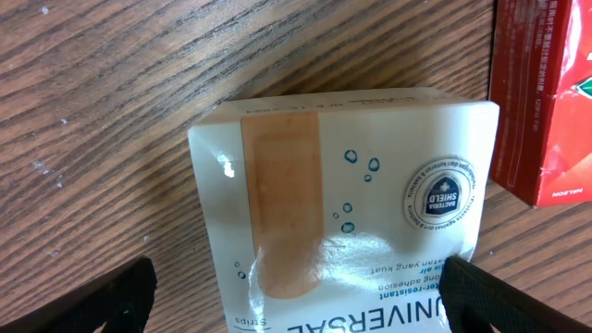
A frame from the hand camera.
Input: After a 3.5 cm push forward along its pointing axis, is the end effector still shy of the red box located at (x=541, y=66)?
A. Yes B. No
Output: B.
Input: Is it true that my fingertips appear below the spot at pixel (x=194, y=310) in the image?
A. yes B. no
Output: B.
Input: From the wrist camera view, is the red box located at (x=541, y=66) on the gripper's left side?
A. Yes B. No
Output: B.
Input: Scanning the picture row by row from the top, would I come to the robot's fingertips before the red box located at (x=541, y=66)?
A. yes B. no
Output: B.
